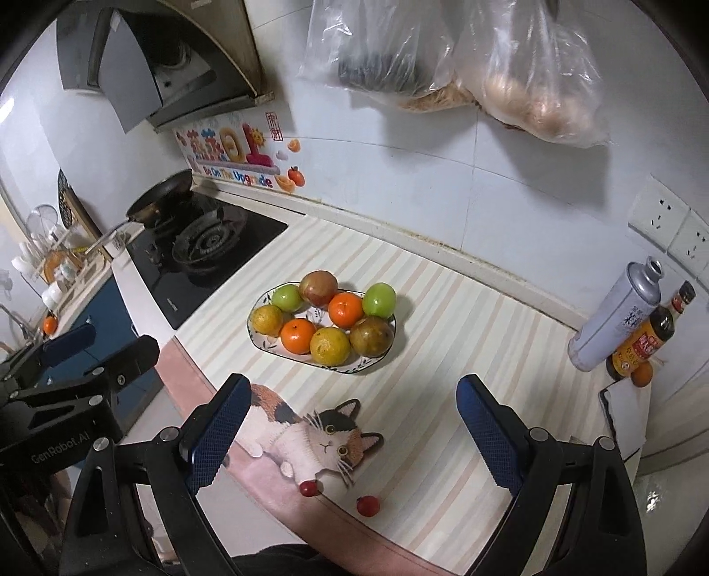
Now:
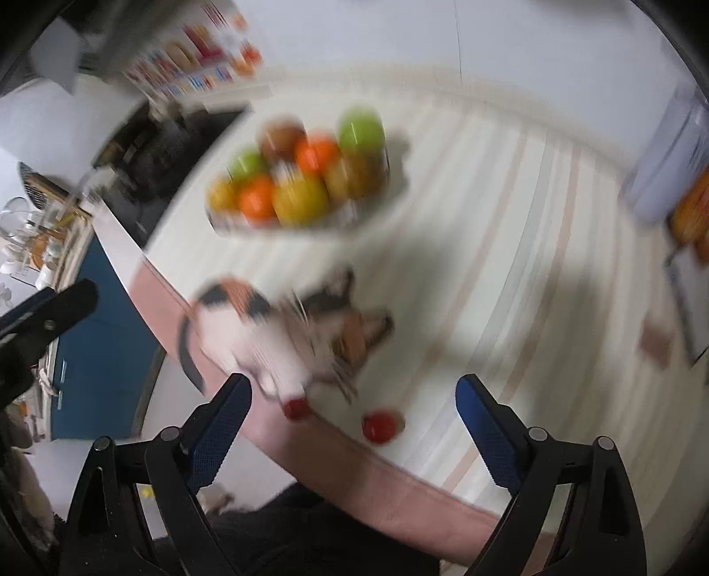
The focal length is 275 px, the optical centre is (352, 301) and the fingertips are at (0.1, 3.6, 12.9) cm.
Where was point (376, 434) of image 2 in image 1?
[366, 510]
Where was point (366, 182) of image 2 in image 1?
[379, 340]
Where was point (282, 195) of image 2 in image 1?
[319, 342]
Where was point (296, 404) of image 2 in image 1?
[307, 486]
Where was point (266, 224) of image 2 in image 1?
[299, 355]
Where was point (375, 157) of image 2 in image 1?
[387, 321]
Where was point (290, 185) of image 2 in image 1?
[325, 334]
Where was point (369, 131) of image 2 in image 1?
[386, 301]
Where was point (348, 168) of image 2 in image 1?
[368, 329]
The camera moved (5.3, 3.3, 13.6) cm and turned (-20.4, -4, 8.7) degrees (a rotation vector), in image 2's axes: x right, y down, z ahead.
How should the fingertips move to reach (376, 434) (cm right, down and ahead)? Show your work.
Same point in image 1: (366, 510)
Lens distortion: too large to triangulate
Depth by eye ~ 22.5 cm
Right of the camera ~ 2.2 cm
Down from the camera ~ 11.9 cm
From the fingertips = (right, down, depth) - fingertips = (2.2, 11.9, 22.5) - (0.1, 3.6, 12.9) = (2.1, 8.3, 9.6) cm
Between the fingers? no
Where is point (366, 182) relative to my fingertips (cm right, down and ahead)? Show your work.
Same point in image 1: (379, 340)
Lens distortion: too large to triangulate
Depth by eye ~ 25.9 cm
Right of the camera ~ 1.5 cm
Down from the camera ~ -12.0 cm
From the fingertips = (right, down, depth) - fingertips = (1.5, -12.0, 25.9) - (0.1, 3.6, 12.9) = (1.4, -15.6, 13.0) cm
Between the fingers? no
